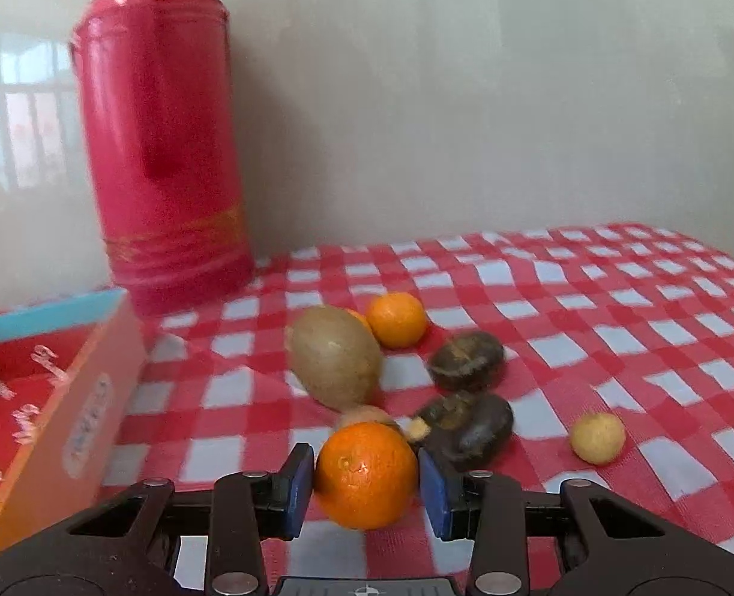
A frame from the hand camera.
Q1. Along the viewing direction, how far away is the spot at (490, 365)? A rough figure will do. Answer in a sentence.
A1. Its depth is about 24 centimeters.

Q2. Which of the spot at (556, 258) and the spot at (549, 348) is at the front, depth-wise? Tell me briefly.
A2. The spot at (549, 348), I think.

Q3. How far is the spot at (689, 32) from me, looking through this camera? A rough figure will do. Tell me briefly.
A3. Maybe 46 centimeters.

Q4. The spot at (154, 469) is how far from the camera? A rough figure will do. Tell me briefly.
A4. Roughly 20 centimeters from the viewpoint.

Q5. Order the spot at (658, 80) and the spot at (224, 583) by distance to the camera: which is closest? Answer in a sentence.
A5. The spot at (224, 583) is nearer.

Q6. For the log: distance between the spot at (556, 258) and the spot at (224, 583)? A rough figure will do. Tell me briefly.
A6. Estimated: 45 centimeters.

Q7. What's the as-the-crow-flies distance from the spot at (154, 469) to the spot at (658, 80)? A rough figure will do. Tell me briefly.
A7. ~73 centimeters

